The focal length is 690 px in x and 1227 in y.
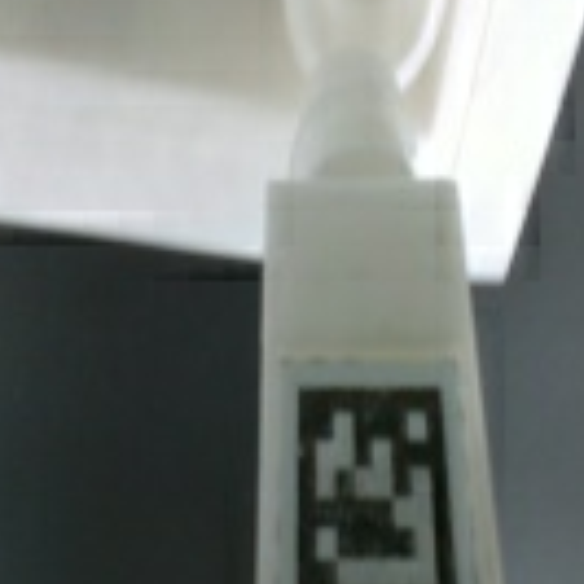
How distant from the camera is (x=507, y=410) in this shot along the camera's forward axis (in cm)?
24.6

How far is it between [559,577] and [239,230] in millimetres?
198

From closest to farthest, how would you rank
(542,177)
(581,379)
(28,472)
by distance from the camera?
(542,177) < (581,379) < (28,472)

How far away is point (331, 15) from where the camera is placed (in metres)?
0.154

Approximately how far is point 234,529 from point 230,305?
0.251 feet

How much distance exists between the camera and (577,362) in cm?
23.5

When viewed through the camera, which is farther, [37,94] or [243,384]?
[243,384]

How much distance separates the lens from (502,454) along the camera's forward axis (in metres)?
0.258

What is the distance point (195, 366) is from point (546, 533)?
0.499 feet

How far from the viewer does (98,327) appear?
227mm

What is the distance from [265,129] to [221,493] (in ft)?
0.422

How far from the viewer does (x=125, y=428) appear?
0.250 meters

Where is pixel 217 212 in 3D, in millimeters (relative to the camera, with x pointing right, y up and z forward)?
(-18, 11, 169)

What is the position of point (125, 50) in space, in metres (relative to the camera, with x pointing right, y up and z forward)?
(-0.036, 0.030, 0.157)

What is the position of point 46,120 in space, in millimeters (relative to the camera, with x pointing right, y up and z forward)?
(-54, 21, 159)

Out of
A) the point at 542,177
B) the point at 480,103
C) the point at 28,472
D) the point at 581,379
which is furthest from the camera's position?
the point at 28,472

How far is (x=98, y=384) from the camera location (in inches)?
9.42

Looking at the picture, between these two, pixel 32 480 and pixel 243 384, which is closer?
pixel 243 384

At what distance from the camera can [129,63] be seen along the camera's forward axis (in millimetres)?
156

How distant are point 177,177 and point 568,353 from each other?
14.2 cm

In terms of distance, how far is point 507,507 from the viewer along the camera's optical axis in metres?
0.273

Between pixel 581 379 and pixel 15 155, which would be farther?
pixel 581 379

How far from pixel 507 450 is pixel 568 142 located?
0.277ft
